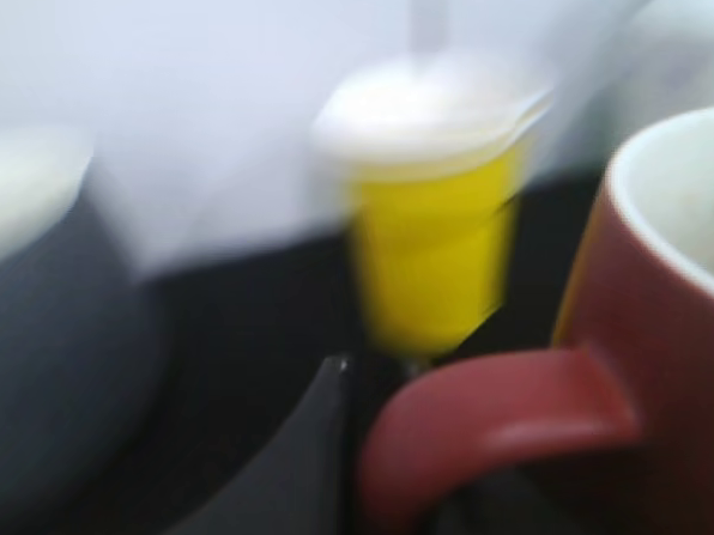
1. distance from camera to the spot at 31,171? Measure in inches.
8.1 inches
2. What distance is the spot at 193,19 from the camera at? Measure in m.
0.240 metres
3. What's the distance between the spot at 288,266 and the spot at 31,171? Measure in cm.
11.8 centimetres
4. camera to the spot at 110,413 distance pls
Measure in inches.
7.5 inches
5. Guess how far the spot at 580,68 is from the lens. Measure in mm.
292 millimetres
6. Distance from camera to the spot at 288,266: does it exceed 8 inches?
Yes
